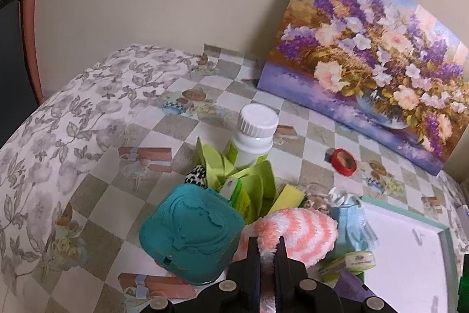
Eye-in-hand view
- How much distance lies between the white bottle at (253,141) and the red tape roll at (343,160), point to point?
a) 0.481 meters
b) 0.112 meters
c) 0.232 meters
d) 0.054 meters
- c
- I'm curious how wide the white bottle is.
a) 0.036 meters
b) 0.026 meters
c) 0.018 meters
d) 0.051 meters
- d
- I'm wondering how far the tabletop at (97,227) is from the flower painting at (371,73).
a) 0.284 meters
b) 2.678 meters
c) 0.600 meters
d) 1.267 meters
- c
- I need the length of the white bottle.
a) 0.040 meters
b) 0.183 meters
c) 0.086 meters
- c
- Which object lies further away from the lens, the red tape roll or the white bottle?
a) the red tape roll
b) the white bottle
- a
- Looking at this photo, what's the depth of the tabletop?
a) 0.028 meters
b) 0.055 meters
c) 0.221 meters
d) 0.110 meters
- c
